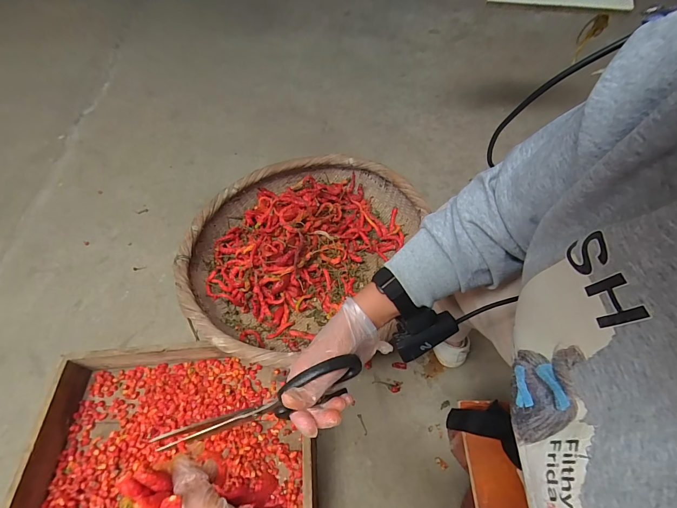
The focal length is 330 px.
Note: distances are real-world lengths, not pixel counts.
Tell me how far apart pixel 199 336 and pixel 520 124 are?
1.283m

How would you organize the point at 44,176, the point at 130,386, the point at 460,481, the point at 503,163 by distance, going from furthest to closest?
the point at 44,176 > the point at 130,386 > the point at 460,481 > the point at 503,163

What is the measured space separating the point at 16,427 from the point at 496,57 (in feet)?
6.399

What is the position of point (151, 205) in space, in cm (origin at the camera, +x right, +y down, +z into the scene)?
(-59.1, -15.4, 103.3)

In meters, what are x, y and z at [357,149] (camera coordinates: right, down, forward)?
(0.064, -0.354, 1.116)

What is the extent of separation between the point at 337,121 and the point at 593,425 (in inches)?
47.18

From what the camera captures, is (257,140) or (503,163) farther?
(257,140)

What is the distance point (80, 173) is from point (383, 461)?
1.289 meters

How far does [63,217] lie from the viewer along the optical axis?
1.029 meters

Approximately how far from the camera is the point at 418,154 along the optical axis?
1.115 meters

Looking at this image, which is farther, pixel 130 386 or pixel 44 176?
pixel 44 176

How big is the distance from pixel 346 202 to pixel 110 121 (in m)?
1.124

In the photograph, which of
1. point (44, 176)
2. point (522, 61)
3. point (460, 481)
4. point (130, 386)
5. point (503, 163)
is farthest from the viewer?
point (522, 61)

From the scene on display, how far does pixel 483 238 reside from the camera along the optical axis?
332mm

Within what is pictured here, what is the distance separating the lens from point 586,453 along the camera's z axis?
18.6 cm

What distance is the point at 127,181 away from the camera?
109.0cm

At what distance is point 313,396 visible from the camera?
294 millimetres

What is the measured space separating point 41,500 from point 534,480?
78.8cm

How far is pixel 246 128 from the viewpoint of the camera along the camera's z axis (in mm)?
1203

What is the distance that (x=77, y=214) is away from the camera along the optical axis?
1028 millimetres

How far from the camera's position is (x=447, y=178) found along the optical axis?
1.055 m

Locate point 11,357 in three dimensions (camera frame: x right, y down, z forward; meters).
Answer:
(-0.772, 0.244, 0.772)

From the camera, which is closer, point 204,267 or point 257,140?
point 204,267
